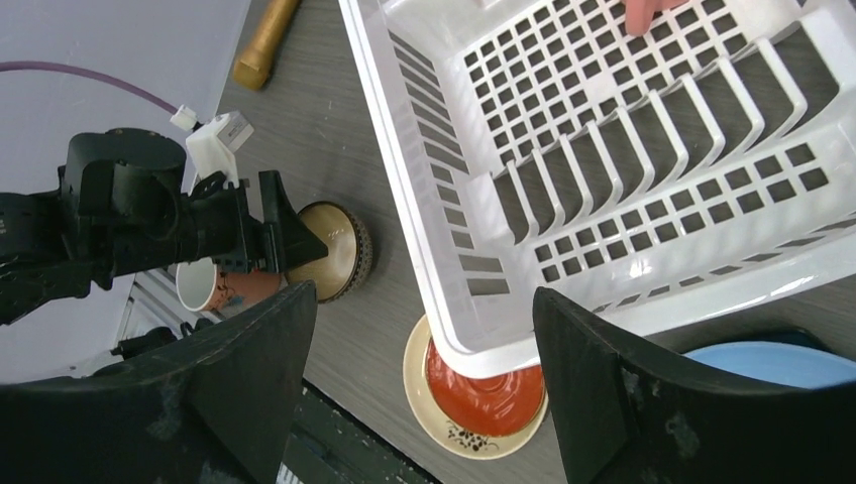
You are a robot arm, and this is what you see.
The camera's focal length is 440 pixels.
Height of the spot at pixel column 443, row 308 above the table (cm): 14.4
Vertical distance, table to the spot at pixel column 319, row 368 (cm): 0.0
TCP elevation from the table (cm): 27.7
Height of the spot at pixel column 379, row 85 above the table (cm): 14.3
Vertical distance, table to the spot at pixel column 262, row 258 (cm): 12.0
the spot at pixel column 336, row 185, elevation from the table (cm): 0.0
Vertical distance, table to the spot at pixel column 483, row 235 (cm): 5.9
